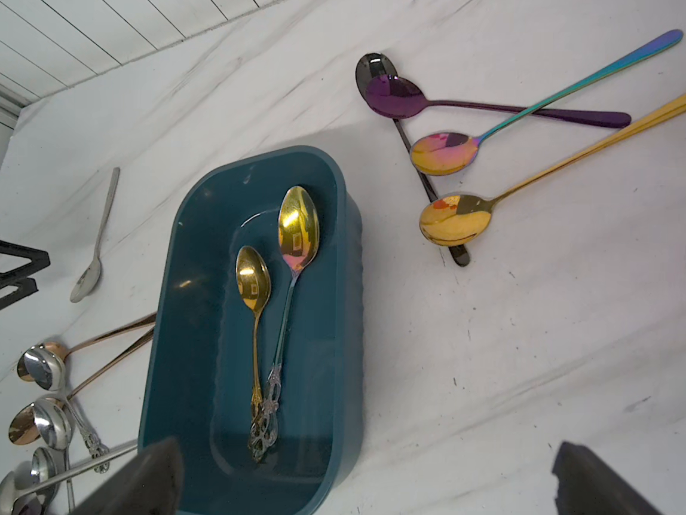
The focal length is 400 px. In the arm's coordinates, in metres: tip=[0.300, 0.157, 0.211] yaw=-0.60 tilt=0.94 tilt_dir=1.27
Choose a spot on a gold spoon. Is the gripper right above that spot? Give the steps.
Gold spoon: at (299, 231)
Where the gripper would land: (481, 443)
Offset right in the picture ≈ -0.126 m
Offset up in the picture ≈ 0.147 m
Picture right, in the arm's axes = (cos(yaw), sin(yaw)) = (cos(-0.60), sin(-0.60)) = (0.825, -0.565)
Picture up, in the arm's axes = (-sin(yaw), cos(yaw)) = (0.565, 0.825)
Move = offset right × picture right + offset up × picture up = -0.126 × (0.825, -0.565) + 0.147 × (0.565, 0.825) = (-0.021, 0.192) m
Target = tip + move = (0.300, 0.157) + (-0.021, 0.192) = (0.279, 0.349) m
Length of the move = √((-0.021)² + 0.192²) = 0.193 m
Lined up (within 0.02 m)? 0.193 ≥ 0.02, so no
